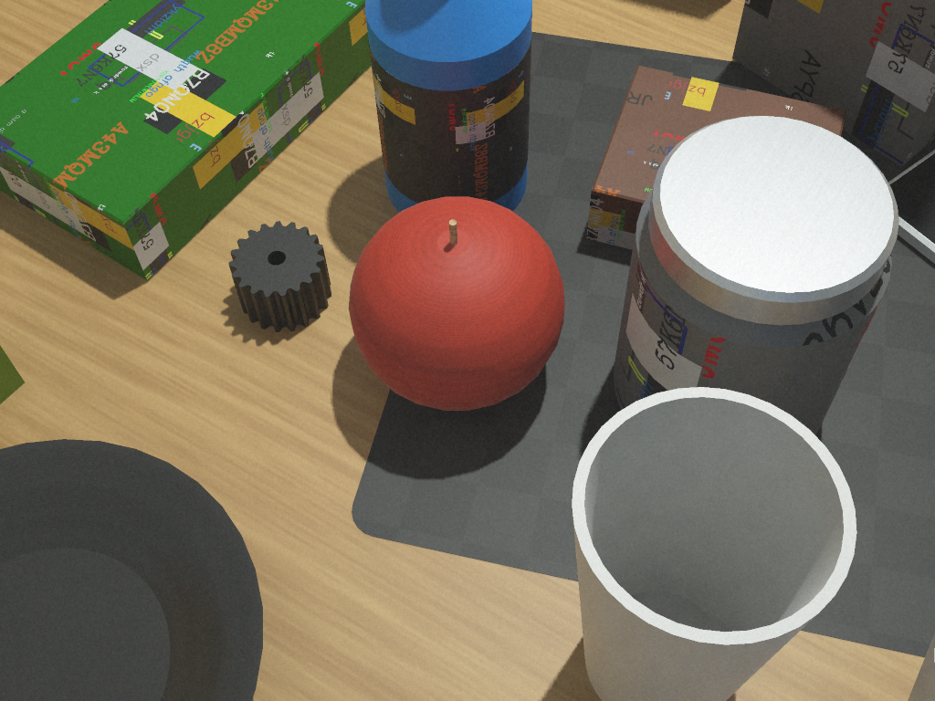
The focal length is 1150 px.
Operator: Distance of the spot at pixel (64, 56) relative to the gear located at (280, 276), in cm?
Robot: 14.4
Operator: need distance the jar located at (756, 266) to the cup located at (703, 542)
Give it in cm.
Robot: 8.6
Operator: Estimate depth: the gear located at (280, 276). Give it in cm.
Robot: 42.8
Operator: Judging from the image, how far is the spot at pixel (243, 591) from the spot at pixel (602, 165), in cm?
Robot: 20.8
